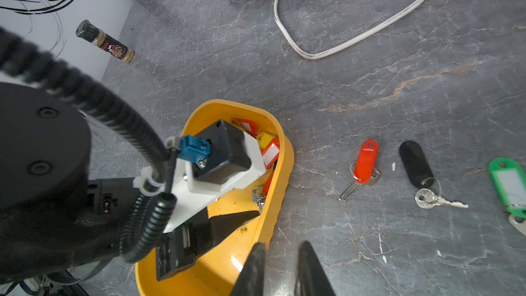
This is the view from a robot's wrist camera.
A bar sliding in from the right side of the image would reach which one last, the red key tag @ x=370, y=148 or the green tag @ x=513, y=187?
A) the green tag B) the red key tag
B
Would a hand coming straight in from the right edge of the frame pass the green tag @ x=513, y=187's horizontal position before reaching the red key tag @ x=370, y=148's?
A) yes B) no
A
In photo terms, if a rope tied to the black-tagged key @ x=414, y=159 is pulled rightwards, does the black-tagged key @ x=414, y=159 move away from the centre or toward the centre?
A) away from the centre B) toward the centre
A
